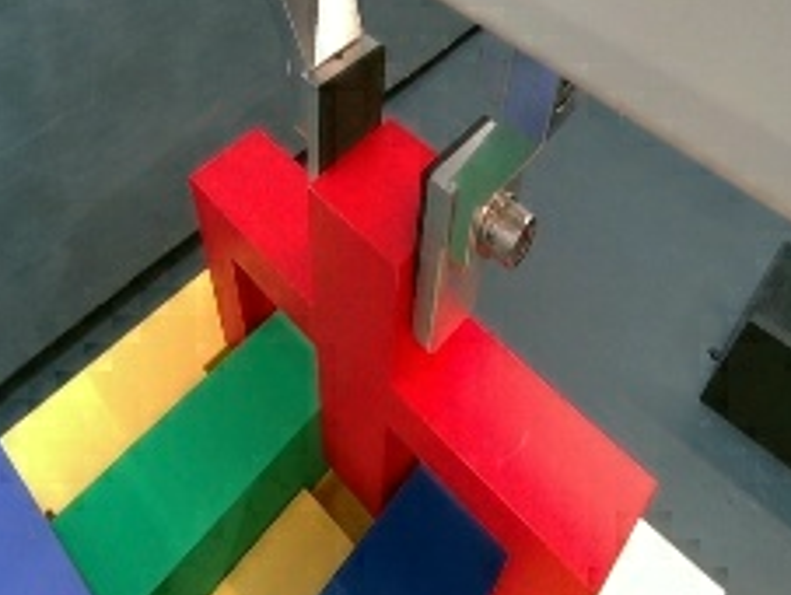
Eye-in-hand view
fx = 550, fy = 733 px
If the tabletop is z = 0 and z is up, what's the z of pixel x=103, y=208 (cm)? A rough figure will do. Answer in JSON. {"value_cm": 4}
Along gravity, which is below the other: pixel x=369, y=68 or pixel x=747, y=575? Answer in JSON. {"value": "pixel x=747, y=575"}
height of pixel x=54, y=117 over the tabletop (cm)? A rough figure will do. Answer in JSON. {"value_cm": 7}
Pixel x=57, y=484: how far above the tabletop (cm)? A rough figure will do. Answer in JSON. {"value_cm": 5}
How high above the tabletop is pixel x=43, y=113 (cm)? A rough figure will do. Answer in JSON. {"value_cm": 7}
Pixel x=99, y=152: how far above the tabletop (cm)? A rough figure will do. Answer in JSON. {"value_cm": 5}
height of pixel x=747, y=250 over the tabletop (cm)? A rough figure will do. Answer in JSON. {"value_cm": 0}
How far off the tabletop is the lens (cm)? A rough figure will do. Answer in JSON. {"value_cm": 23}
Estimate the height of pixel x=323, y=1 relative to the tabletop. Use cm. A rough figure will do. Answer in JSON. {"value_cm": 18}
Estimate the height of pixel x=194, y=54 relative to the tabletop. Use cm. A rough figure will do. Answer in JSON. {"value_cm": 6}
